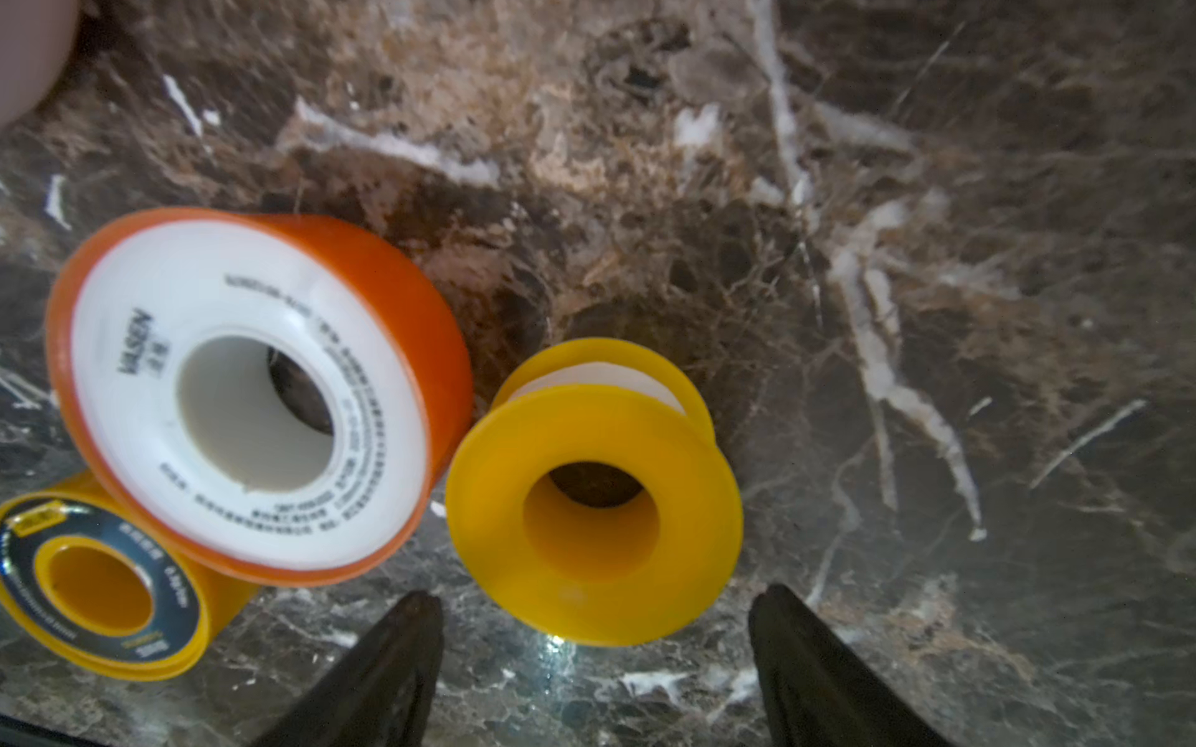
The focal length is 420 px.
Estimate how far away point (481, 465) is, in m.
0.08
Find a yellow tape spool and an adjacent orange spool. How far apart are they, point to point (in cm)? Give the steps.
Yellow tape spool: at (592, 589), depth ≈ 8.8 cm
Adjacent orange spool: at (375, 388), depth ≈ 7.7 cm
Offset across the image ≈ 5.6 cm
Depth offset = 8.8 - 7.7 = 1.1 cm
Total distance = sqrt(offset across the image^2 + depth offset^2) = sqrt(5.6^2 + 1.1^2) = 5.7 cm
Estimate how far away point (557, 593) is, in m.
0.09
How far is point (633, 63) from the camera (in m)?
0.08
